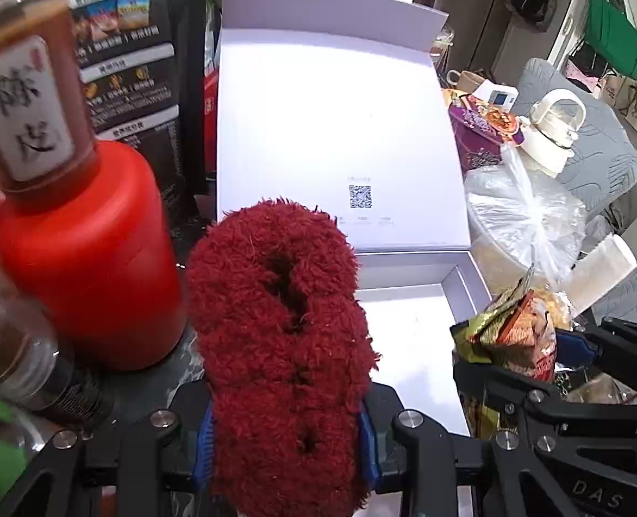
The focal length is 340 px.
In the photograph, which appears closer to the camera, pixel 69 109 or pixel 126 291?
pixel 69 109

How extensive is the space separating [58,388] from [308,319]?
160 millimetres

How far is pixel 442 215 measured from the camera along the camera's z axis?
0.931ft

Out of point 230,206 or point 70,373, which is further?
point 230,206

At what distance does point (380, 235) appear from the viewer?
26.6 cm

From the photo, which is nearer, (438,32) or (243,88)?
(243,88)

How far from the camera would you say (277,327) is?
0.09m

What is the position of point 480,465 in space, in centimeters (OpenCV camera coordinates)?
(4.3, 5.1, 6.5)

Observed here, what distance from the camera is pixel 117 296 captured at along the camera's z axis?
0.503 ft

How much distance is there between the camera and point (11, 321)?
0.318 ft

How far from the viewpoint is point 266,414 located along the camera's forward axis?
0.08 metres

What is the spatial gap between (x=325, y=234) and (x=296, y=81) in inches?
8.64

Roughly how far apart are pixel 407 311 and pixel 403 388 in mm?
74

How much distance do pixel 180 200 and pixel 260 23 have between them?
7.41 inches

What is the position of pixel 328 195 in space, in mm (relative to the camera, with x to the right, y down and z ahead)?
(8, -49, 258)

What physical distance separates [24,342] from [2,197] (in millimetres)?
78

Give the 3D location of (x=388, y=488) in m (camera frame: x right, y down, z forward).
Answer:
(0.018, 0.054, 0.065)

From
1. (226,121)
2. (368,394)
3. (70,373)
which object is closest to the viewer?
(368,394)

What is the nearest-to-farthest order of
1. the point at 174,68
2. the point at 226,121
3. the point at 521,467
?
the point at 521,467 → the point at 174,68 → the point at 226,121

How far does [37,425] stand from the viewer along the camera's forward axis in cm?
10.4

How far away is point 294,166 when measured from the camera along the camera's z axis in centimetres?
25.4

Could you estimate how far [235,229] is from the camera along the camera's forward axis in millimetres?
101

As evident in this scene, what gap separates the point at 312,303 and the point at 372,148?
215mm
